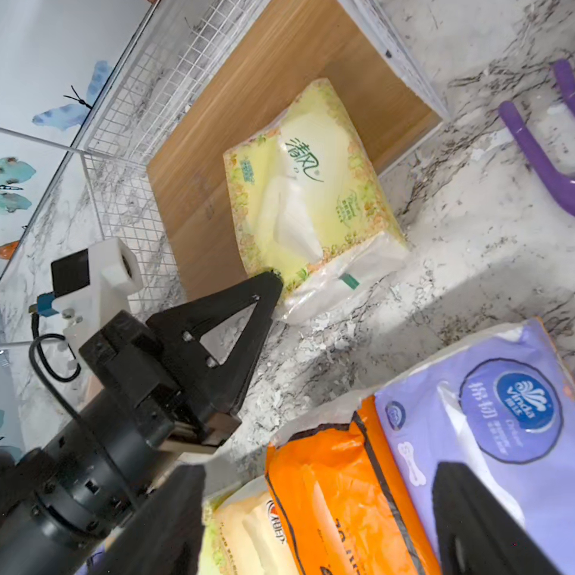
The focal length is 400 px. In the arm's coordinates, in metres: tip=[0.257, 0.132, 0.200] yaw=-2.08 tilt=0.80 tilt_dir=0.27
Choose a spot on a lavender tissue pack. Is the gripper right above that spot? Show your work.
Lavender tissue pack: at (490, 408)
Where the gripper would land: (465, 387)
Error right in the picture ~ 0.012 m
Error up in the picture ~ -0.008 m
Picture right, in the arm's axes = (cos(yaw), sin(yaw)) = (cos(-2.08), sin(-2.08)) = (-0.487, -0.873)
Picture up, in the arm's axes = (-sin(yaw), cos(yaw)) = (0.873, -0.487)
Move = error right * picture right + error up * picture up = 0.012 * (-0.487, -0.873) + (-0.008) * (0.873, -0.487) = (-0.013, -0.007) m
Goal = tip + move = (0.257, 0.132) + (-0.013, -0.007) = (0.244, 0.125) m
Length of the move = sqrt((-0.013)**2 + (-0.007)**2) = 0.015 m
Lined up (within 0.02 m)? 0.015 < 0.02, so yes
